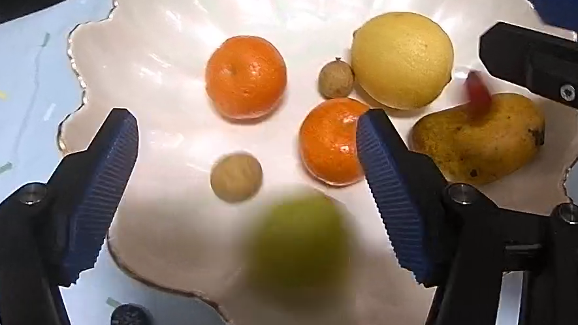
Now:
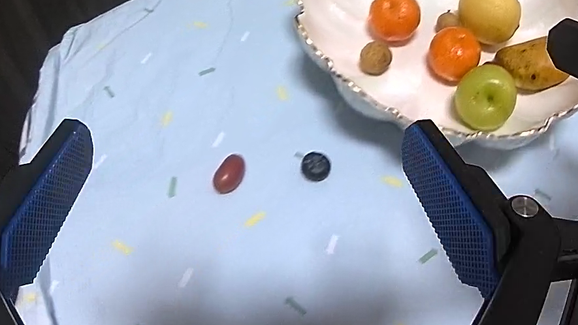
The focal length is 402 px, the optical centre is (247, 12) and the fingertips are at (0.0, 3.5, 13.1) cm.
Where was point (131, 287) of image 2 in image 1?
out of view
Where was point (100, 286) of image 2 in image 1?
out of view
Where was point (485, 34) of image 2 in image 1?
[396, 98]
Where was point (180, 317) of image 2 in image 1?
out of view
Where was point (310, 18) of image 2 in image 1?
[104, 98]
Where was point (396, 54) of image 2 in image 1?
[250, 137]
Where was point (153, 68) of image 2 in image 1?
out of view
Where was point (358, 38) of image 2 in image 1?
[192, 112]
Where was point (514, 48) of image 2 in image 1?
[444, 118]
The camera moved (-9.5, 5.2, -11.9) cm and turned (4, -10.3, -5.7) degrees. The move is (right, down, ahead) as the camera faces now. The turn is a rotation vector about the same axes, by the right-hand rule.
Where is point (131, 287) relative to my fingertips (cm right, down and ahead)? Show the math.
Same point in image 1: out of view, so can't triangulate
Depth ~ 20.7 cm
Right of the camera ~ -7.5 cm
Down from the camera ~ 17.8 cm
From the fingertips = (right, down, depth) - fingertips = (-7.5, 17.8, 20.7) - (0.0, 3.5, 13.1) = (-7.5, 14.3, 7.6) cm
Between the fingers? no
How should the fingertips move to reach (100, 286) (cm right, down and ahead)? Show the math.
Same point in image 1: out of view, so can't triangulate
Depth ~ 20.6 cm
Right of the camera ~ -9.6 cm
Down from the camera ~ 18.0 cm
From the fingertips = (right, down, depth) - fingertips = (-9.6, 18.0, 20.6) - (0.0, 3.5, 13.1) = (-9.6, 14.5, 7.5) cm
Between the fingers? no
